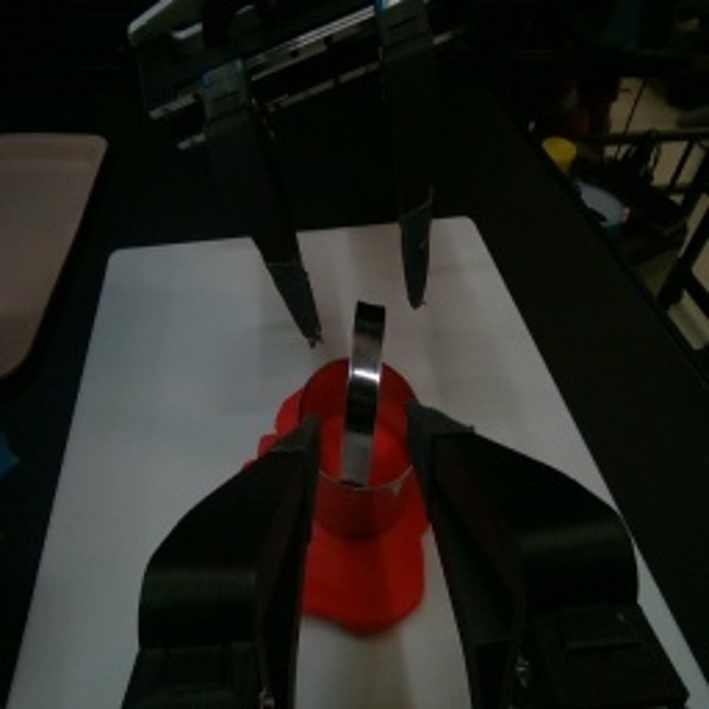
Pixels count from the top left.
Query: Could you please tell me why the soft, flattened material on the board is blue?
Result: The flattened material on the board is actually red, not blue.
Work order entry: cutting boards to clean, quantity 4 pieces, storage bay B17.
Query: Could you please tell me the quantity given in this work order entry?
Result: 4 pieces
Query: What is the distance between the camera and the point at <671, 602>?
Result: 190 mm.
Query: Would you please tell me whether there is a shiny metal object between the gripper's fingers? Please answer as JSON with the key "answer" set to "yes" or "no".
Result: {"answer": "yes"}
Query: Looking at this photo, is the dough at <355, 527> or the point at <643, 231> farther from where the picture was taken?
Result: The point at <643, 231>.
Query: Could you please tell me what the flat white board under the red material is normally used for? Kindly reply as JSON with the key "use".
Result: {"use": "providing a flat surface for cutting or preparing food"}
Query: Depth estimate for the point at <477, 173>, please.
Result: 377 mm.
